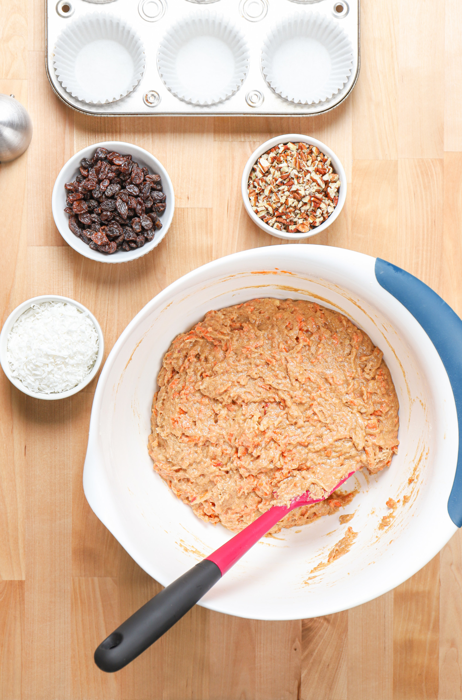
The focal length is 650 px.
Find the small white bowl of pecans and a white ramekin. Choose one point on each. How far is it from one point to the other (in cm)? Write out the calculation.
Small white bowl of pecans: at (293, 187), depth ≈ 51.1 cm
White ramekin: at (70, 175), depth ≈ 51.4 cm
Gap in the image plane ≈ 17.6 cm
Depth gap = 51.4 − 51.1 = 0.3 cm
Total distance = √(gap in the image plane² + depth gap²) = √(17.6² + 0.3²) = 17.6 cm
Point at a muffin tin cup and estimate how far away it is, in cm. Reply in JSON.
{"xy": [203, 59], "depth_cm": 53.5}
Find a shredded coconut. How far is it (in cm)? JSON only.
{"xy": [52, 347], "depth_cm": 50.0}
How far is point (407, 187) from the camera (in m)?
0.540
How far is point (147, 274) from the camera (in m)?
0.529
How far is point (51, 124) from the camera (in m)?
0.529
